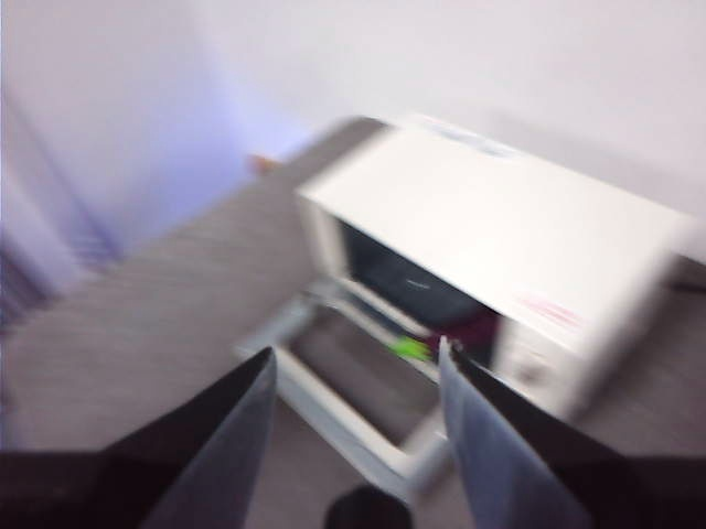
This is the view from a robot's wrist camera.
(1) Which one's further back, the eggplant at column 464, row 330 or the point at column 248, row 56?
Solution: point at column 248, row 56
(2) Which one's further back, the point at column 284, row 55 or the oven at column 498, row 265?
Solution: point at column 284, row 55
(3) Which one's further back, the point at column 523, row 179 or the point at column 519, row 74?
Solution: point at column 519, row 74
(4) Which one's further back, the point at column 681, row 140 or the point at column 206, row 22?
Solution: point at column 206, row 22
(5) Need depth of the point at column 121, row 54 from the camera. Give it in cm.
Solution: 122.6
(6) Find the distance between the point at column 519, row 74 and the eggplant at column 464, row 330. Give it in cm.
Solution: 38.7
